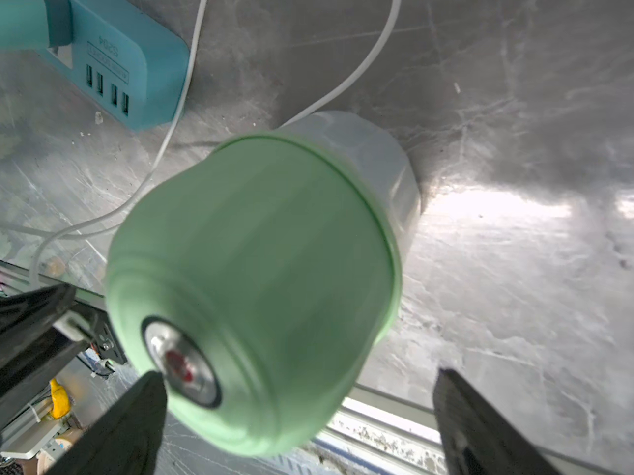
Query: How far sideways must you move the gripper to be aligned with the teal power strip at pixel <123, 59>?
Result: left: 9.3 centimetres
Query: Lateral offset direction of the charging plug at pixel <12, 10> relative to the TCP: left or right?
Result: left
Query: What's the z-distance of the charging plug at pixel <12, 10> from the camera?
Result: 16.2 centimetres
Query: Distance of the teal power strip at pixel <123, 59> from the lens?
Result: 18.0 centimetres
